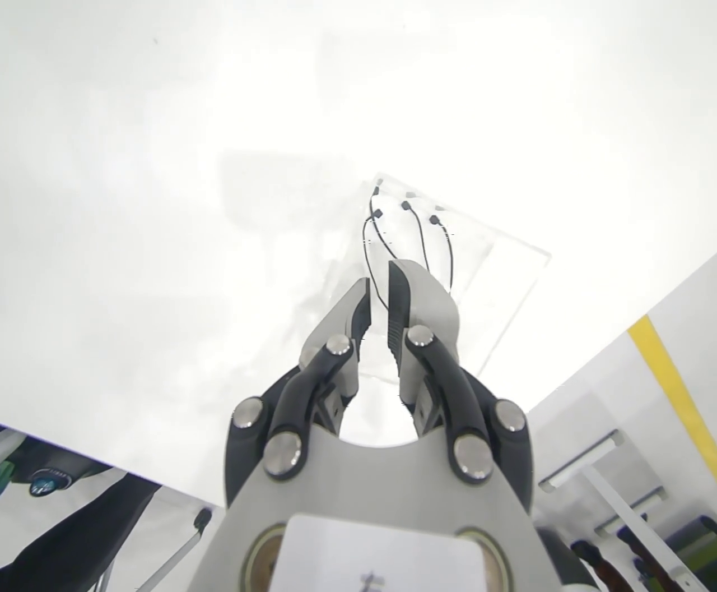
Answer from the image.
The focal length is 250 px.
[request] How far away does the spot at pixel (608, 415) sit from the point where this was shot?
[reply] about 121.9 centimetres
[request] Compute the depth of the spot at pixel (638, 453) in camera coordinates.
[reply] about 134.3 centimetres
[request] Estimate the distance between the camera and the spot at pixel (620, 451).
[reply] about 131.7 centimetres
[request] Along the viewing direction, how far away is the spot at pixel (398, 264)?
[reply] about 12.0 centimetres
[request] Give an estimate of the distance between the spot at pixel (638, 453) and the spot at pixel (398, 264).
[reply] about 208.3 centimetres
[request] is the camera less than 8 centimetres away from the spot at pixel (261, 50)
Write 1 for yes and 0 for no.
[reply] 0
